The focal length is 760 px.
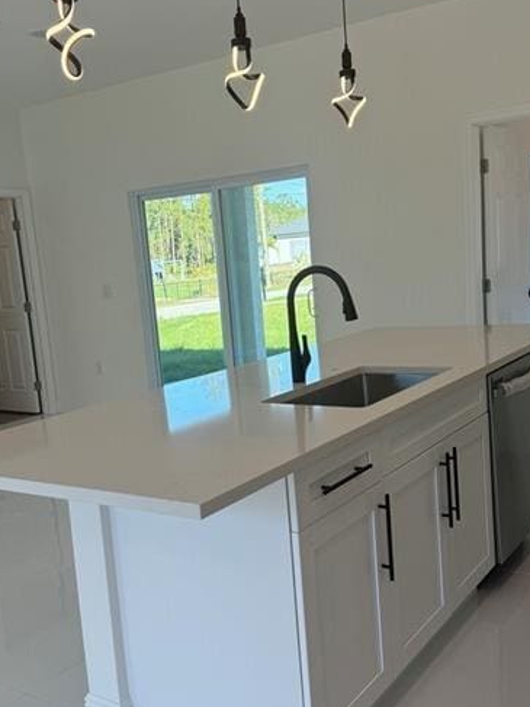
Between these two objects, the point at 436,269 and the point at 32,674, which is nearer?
the point at 32,674

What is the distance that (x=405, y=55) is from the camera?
4906 millimetres

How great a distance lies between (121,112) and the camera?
20.8ft

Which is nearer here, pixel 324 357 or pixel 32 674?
pixel 32 674

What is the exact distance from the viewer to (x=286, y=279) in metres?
5.85

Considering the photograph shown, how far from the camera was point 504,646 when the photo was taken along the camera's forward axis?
8.14ft

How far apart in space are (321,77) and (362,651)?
423 centimetres

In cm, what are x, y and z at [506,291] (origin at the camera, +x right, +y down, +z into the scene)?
(163, -42, 517)

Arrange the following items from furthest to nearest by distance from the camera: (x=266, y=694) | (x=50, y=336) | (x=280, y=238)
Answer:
(x=50, y=336) → (x=280, y=238) → (x=266, y=694)

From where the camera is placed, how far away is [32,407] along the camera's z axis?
7.28 metres

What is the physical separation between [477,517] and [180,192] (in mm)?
4241

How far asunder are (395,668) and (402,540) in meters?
0.35

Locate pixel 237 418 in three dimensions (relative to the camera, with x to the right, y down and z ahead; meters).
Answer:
(-0.08, 0.18, 2.13)

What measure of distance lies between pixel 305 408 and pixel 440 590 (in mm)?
761

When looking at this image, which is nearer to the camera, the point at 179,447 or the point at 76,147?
the point at 179,447

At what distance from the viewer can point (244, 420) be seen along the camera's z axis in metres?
2.10

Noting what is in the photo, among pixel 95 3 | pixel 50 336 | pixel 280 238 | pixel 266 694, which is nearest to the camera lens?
pixel 266 694

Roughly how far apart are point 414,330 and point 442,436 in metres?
1.51

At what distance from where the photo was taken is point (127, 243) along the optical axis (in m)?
6.51

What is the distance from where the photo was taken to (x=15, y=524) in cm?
408

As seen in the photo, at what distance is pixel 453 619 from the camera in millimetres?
2677

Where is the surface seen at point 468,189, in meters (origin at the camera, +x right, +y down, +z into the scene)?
(1.28, -1.03, 4.83)

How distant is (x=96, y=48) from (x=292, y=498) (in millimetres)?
4387
